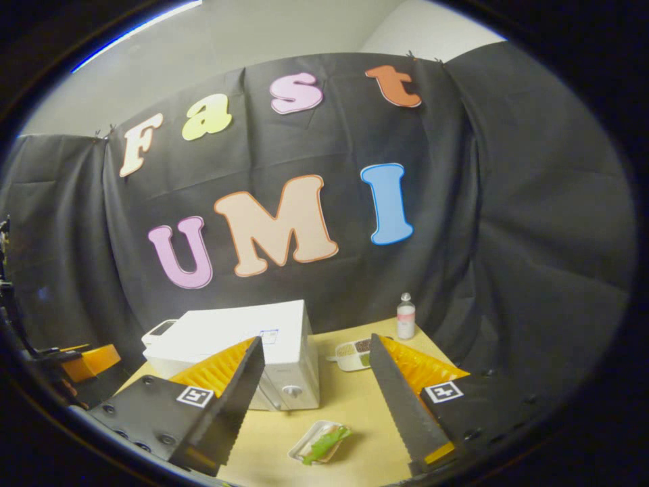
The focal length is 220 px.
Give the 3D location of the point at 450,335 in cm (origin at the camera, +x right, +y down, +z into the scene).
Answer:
(61.9, 49.4, 83.2)

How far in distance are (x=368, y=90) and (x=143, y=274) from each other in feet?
4.215

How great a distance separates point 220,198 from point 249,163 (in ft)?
0.552

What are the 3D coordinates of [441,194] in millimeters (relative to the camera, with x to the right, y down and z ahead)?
(446, -212, 717)

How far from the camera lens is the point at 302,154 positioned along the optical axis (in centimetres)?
66.4

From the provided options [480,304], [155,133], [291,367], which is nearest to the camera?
[291,367]

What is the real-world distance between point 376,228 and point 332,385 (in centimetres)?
59.4

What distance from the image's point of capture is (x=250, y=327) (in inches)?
18.97

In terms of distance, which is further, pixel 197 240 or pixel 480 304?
pixel 480 304

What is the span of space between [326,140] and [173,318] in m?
1.037

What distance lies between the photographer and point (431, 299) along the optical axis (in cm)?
81.2

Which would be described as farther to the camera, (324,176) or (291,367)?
(324,176)

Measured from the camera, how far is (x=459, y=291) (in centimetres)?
82.7

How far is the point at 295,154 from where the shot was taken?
662 millimetres

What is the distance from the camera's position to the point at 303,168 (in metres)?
0.672

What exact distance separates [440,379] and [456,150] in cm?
90.4

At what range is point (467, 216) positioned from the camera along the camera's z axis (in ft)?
2.437

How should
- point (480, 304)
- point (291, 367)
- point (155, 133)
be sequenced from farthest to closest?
point (480, 304) → point (155, 133) → point (291, 367)

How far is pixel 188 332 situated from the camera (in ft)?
1.516

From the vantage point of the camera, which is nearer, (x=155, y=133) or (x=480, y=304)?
(x=155, y=133)

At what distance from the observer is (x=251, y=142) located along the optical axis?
64.2cm

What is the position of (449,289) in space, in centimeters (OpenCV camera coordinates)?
(55.5, 22.5, 82.0)

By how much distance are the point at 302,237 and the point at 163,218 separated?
0.550 m
